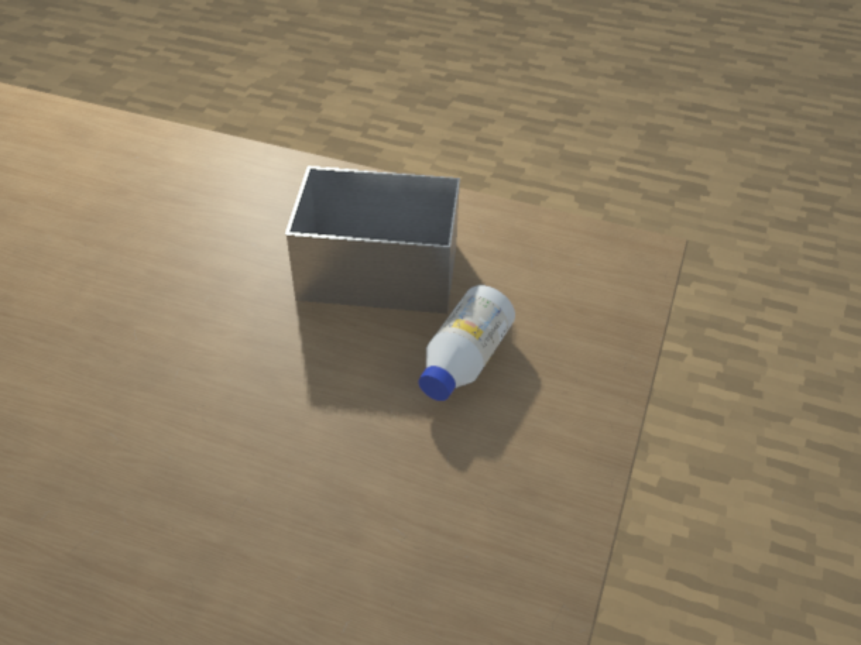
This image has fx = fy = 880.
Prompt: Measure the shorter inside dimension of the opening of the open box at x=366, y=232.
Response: ~99 mm

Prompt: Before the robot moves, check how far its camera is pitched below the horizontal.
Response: ~47 degrees

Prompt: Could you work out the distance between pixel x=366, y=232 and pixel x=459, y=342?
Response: ~219 mm

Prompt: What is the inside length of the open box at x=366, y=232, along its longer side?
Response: ~148 mm

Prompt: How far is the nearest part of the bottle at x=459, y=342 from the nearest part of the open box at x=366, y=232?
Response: ~16 mm

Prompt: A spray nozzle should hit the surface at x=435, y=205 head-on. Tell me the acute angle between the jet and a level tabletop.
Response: ~0 degrees

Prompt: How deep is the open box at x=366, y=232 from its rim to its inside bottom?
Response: ~85 mm

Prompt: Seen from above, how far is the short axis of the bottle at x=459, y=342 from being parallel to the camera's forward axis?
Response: ~62 degrees

